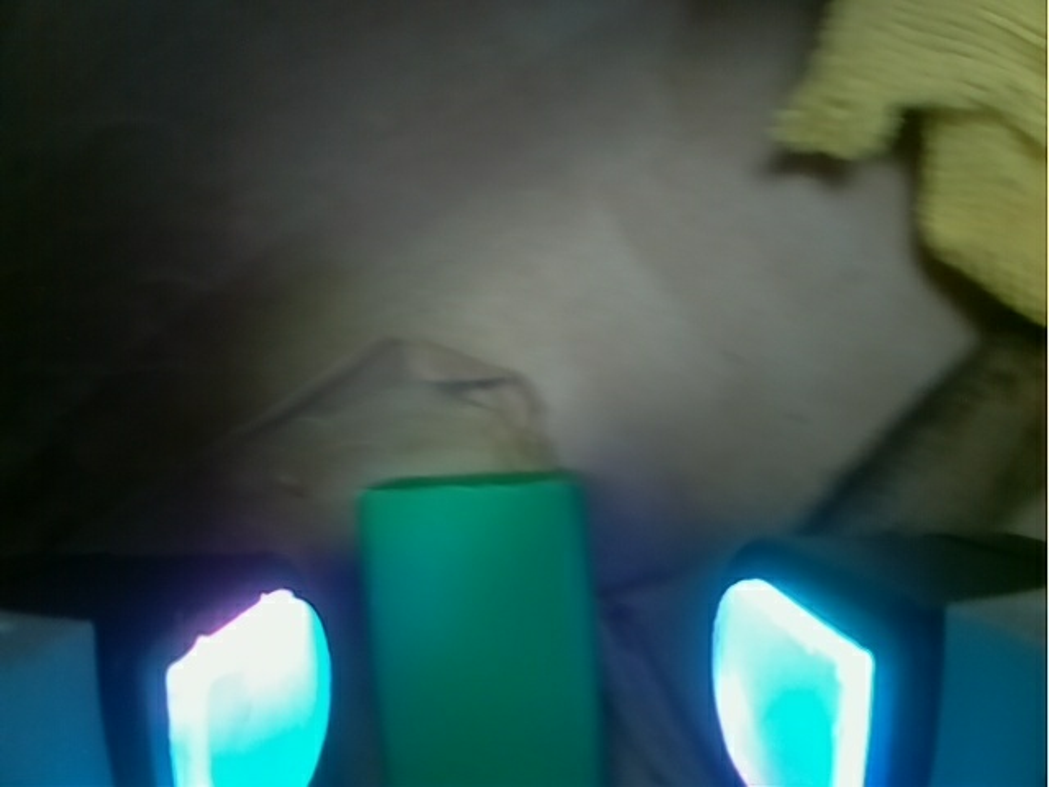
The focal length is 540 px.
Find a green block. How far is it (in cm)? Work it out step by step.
Location: (476, 558)
Endpoints: (370, 641), (594, 626)
Apparent span = √((594 − 370)² + (641 − 626)²) = 225 px
Actual span ≈ 3.0 cm
Depth = focal length × actual span ÷ apparent span = 540 × 3.0 ÷ 225 = 7.2 cm
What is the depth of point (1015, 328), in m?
0.08
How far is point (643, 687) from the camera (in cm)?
8.4
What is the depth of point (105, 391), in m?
0.09
